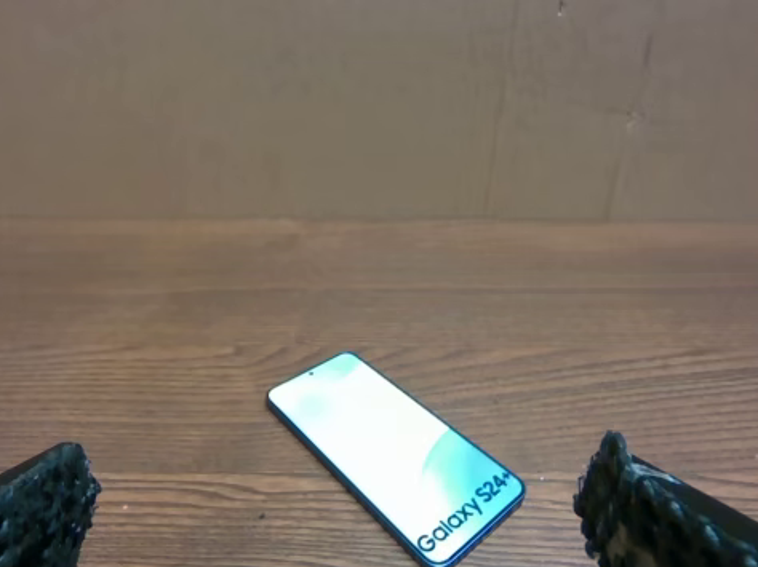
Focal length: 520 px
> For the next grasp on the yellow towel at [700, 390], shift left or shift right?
no yellow towel in this image
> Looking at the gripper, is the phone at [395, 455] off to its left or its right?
right
